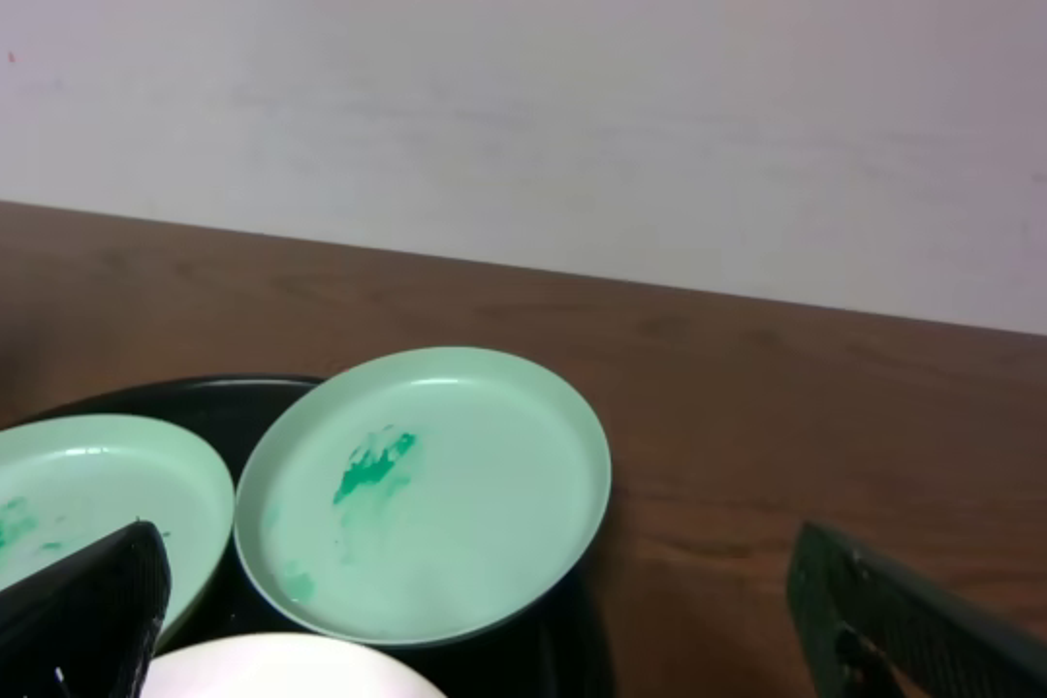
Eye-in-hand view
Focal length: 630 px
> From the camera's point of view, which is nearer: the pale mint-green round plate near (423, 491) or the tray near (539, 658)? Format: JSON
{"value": "tray"}
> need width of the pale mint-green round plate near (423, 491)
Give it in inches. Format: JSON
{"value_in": 7.0}
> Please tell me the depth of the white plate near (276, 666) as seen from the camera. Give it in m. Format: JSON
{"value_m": 0.235}
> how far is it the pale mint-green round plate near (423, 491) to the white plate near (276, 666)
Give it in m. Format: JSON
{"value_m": 0.109}
